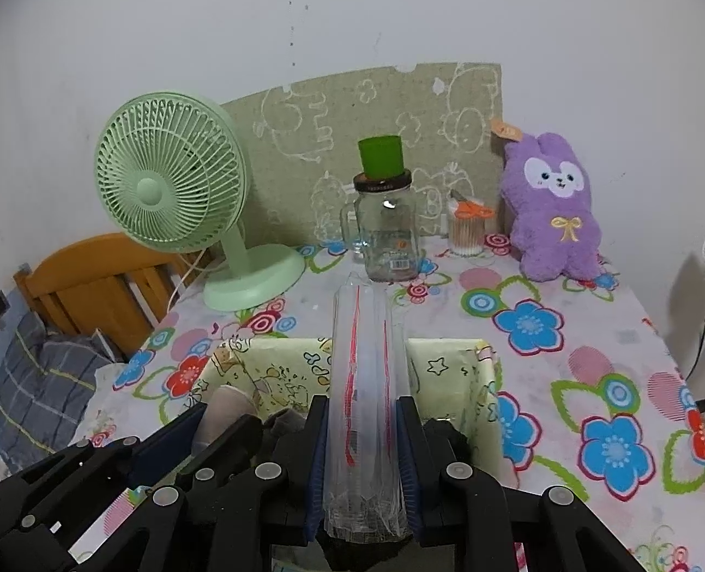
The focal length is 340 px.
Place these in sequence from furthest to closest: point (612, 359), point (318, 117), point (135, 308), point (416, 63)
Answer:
point (135, 308) > point (318, 117) > point (416, 63) > point (612, 359)

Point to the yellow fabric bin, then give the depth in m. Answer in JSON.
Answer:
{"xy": [452, 369], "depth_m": 0.209}

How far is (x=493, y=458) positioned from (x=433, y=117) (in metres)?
0.463

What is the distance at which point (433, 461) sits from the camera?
7.7 cm

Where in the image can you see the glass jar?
(386, 238)

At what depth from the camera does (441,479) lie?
0.070 metres

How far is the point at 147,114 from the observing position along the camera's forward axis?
28.1 cm

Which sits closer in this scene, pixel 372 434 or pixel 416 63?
pixel 372 434

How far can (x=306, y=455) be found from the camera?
0.266 ft

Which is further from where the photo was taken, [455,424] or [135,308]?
[135,308]

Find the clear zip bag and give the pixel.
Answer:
(365, 385)

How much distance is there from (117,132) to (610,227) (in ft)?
2.488

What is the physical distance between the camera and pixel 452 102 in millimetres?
428

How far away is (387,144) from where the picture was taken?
364mm

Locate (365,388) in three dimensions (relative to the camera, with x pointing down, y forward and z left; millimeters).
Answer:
(34, 108, -4)

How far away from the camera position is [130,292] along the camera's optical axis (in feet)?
2.407

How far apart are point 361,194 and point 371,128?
0.150 meters

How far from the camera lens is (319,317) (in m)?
0.413

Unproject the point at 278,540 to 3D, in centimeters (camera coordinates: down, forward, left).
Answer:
(5.7, 5.9, 1.7)

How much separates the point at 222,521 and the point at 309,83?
533 millimetres
